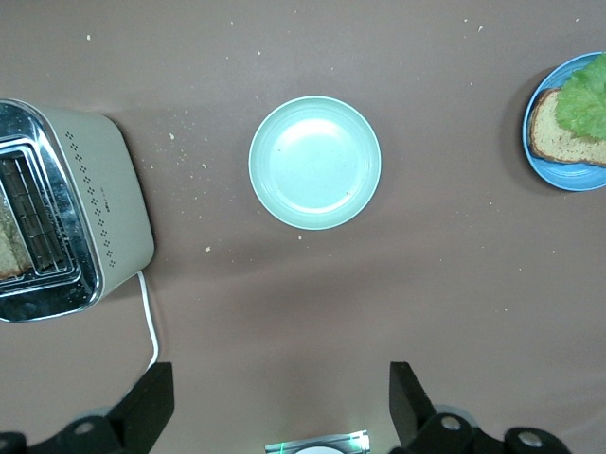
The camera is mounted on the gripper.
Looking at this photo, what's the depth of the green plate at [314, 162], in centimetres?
56.7 centimetres

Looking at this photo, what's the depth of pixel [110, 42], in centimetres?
53.1 centimetres

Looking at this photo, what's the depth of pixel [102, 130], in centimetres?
49.7 centimetres

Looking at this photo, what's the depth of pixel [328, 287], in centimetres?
61.9 centimetres

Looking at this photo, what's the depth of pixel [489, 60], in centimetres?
54.2 centimetres

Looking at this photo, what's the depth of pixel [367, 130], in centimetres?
54.3 centimetres

